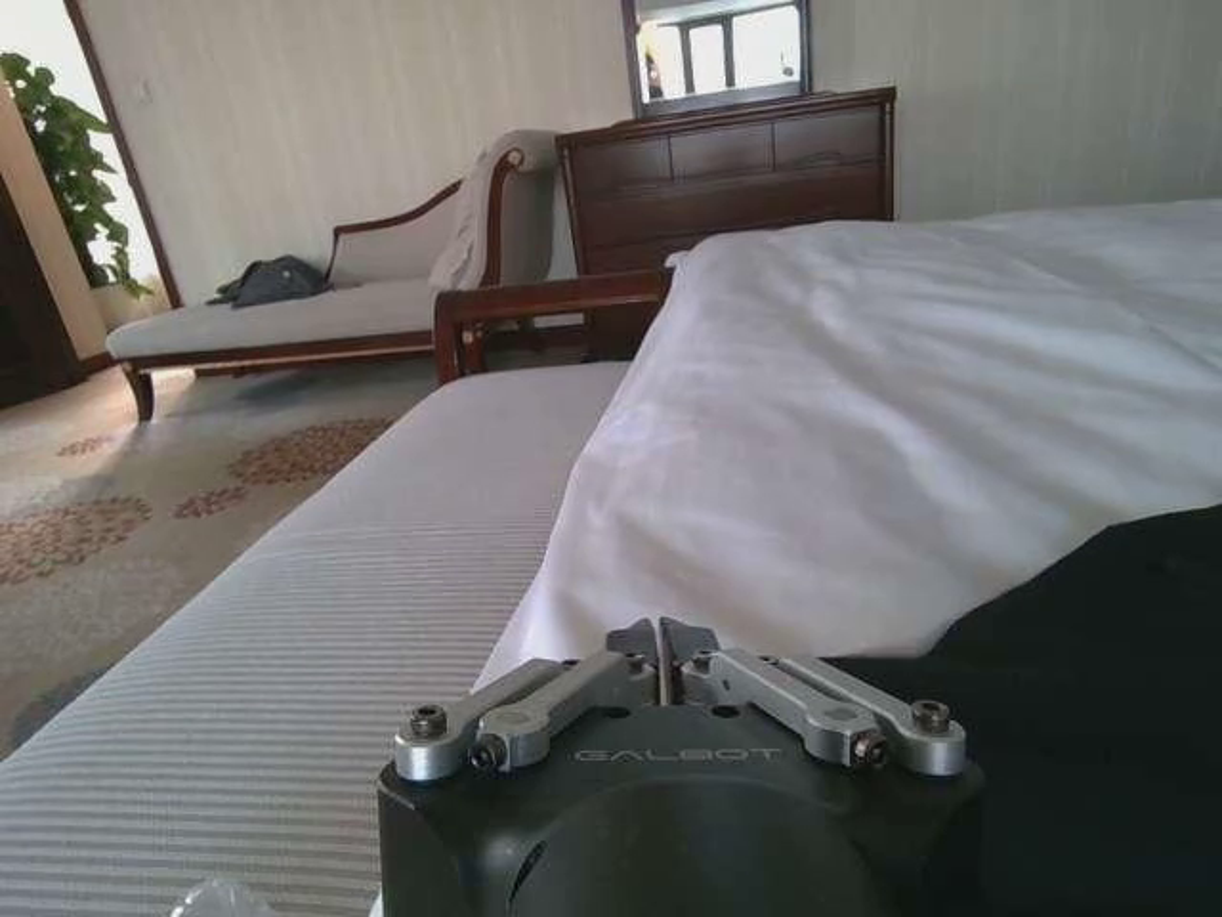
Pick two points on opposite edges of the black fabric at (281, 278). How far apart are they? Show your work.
Physical size: about 48.3 cm
Edges: (218, 288), (320, 273)
Size in pixels = sqrt((320 - 218)^2 + (288 - 273)^2) = 103 px
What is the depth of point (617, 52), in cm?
295.8
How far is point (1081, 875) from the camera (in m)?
0.173
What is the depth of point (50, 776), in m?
0.512
